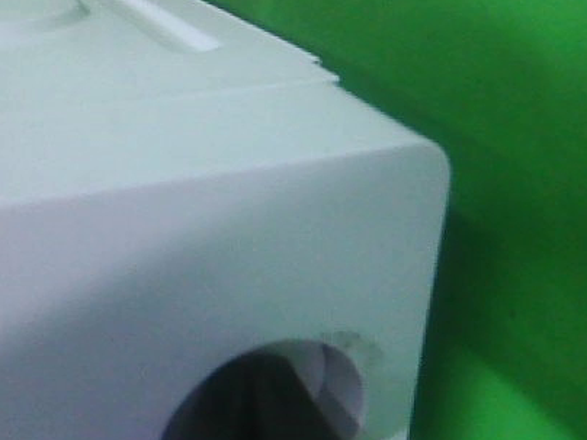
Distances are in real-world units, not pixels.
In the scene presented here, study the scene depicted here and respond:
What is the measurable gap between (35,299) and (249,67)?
0.205 ft

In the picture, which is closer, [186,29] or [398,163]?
[398,163]

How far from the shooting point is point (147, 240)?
0.088m

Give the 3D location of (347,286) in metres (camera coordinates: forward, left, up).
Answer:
(0.106, -0.008, -0.010)

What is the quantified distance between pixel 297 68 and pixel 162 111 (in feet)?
0.108

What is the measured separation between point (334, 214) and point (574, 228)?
3.4 cm

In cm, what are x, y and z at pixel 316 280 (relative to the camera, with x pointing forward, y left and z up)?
(10.3, -0.3, -0.9)

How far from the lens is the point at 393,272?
0.109 metres

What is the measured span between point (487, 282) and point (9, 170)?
0.251 feet

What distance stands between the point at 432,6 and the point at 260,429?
7.7 centimetres

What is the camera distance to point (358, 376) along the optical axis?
115 mm

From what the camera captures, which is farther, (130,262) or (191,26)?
(191,26)

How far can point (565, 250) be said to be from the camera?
0.107 metres

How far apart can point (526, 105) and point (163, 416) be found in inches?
2.70

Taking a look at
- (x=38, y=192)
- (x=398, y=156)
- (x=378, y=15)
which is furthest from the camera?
(x=378, y=15)

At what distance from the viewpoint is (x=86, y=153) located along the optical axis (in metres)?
0.091

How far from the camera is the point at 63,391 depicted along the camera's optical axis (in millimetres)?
90

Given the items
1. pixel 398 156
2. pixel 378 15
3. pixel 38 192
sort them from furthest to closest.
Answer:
pixel 378 15
pixel 398 156
pixel 38 192

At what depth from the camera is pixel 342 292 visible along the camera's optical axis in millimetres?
106

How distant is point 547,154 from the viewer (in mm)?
108

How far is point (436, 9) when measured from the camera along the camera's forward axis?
0.414 feet

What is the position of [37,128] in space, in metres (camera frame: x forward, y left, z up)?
(0.096, 0.034, 0.012)

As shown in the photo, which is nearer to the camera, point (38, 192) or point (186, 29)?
point (38, 192)
